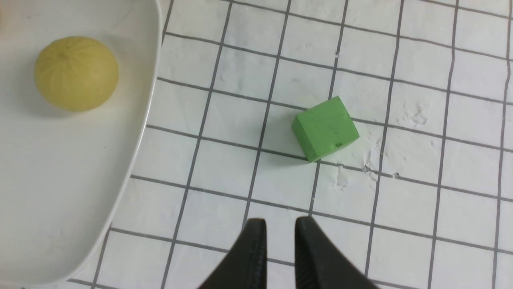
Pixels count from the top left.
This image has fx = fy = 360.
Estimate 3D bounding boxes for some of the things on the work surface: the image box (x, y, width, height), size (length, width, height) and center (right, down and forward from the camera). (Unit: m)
1. green cube: [292, 96, 68, 67]; [0.037, 0.035, 0.037]; [0.049, -0.007, 0.271] m

